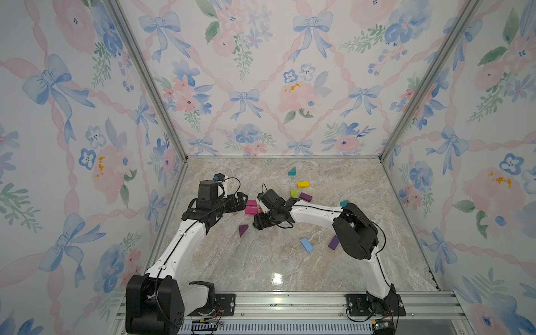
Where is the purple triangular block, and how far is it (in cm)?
(242, 228), 94.2 cm
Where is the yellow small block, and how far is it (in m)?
(300, 185), 1.098 m
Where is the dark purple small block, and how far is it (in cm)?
(308, 198), 105.8 cm
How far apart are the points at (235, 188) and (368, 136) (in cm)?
78.5
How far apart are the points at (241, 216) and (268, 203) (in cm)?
26.1
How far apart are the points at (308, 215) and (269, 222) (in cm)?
25.0
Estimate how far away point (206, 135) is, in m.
1.158
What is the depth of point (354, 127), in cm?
111.8
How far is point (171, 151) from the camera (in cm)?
115.2
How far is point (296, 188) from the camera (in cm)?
109.8
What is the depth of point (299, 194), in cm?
105.9
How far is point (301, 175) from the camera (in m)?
1.153
